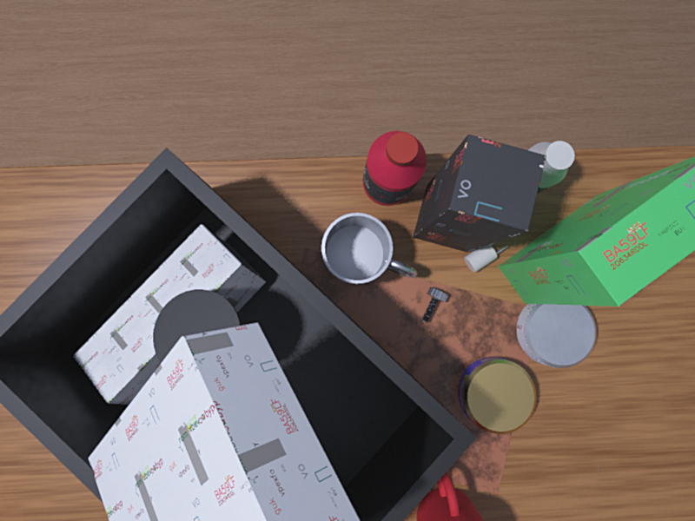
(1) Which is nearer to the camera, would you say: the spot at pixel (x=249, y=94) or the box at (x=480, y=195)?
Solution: box at (x=480, y=195)
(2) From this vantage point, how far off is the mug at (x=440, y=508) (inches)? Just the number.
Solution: 22.3
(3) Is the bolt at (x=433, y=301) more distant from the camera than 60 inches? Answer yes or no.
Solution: No.
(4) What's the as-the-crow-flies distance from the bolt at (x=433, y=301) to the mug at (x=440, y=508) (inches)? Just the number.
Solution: 9.0
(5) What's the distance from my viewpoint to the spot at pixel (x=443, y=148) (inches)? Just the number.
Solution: 56.6
